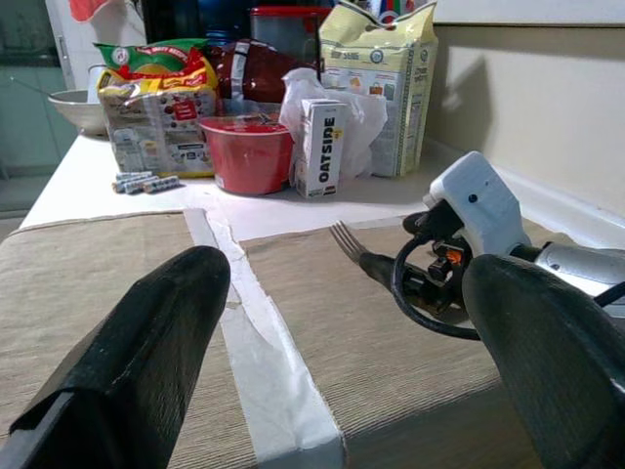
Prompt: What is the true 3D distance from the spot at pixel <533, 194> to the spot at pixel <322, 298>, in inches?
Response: 12.6 inches

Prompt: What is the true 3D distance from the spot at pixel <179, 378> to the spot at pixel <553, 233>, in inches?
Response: 18.2 inches

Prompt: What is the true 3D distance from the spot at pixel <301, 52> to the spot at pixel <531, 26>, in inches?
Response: 12.4 inches

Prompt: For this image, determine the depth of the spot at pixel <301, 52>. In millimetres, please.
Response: 603 millimetres

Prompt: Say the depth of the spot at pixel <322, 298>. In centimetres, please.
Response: 31.5 centimetres

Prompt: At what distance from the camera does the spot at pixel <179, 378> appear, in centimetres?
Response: 7.3 centimetres

